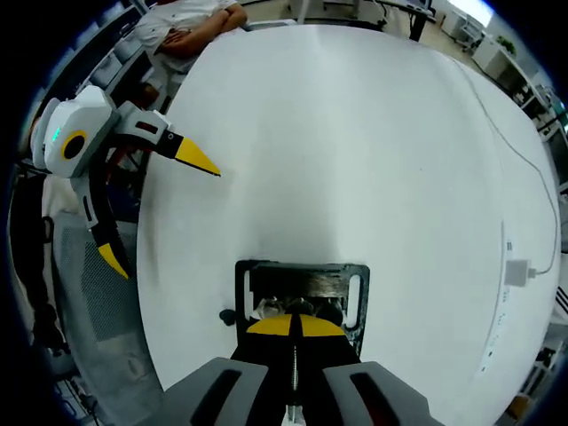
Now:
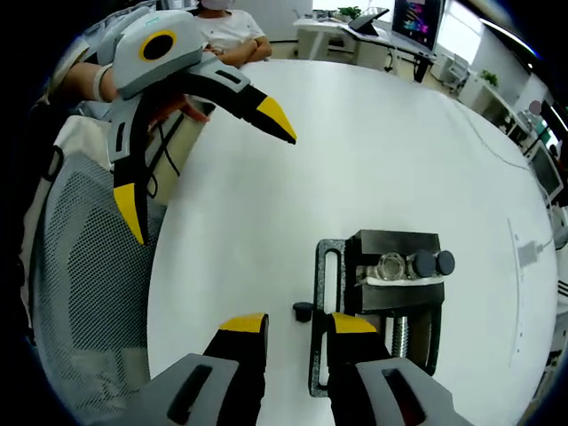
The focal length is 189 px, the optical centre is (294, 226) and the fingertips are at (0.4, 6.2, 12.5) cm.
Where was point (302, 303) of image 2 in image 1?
[226, 311]
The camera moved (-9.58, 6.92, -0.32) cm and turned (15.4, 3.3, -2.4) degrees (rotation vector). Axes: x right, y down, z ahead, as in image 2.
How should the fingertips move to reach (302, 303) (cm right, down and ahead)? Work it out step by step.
Match in image 1: (226, 311)
Lens distortion: too large to triangulate
Depth ≈ 15.2 cm
Right of the camera ≈ 0.7 cm
Down from the camera ≈ 6.7 cm
From the fingertips = (right, down, depth) − fingertips = (0.7, 6.7, 15.2) − (0.4, 6.2, 12.5) = (0.3, 0.5, 2.7) cm
Between the fingers? no
